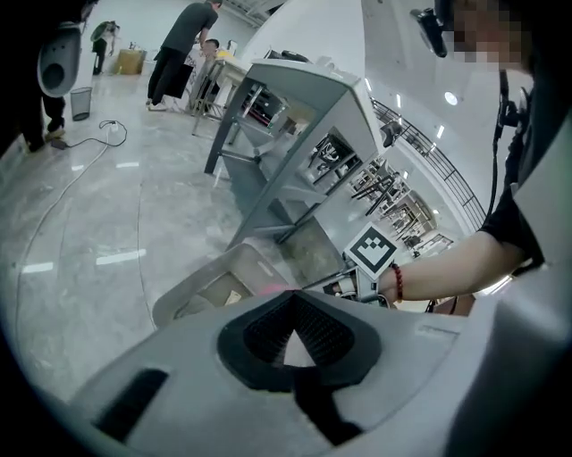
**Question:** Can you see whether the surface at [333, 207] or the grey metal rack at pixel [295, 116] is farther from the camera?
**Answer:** The surface at [333, 207].

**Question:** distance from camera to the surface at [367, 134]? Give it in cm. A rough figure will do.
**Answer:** 33 cm.

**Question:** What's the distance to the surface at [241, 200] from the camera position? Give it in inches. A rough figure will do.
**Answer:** 26 in.

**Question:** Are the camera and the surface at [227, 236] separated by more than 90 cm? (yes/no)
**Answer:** No.

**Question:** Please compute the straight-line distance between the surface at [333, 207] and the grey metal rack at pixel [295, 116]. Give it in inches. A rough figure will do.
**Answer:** 29 in.

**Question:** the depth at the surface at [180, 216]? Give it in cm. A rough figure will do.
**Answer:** 57 cm.

